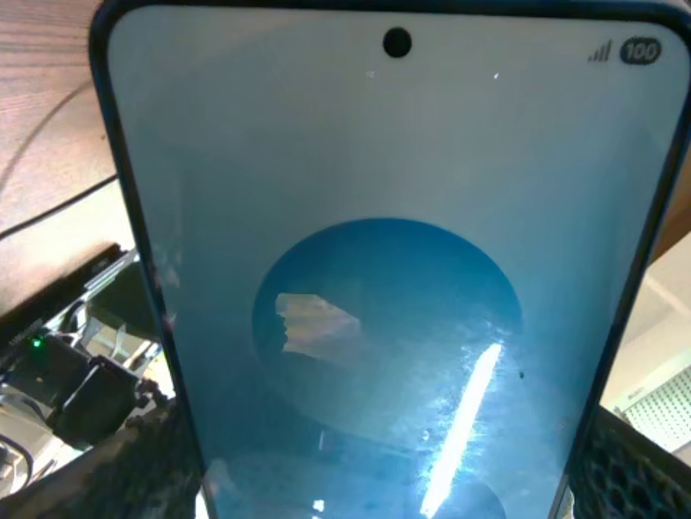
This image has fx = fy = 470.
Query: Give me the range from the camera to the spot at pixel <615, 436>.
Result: 0.07 m.
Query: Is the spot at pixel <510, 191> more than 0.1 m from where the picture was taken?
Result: No.
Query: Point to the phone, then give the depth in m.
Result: <392, 274>, 0.07 m
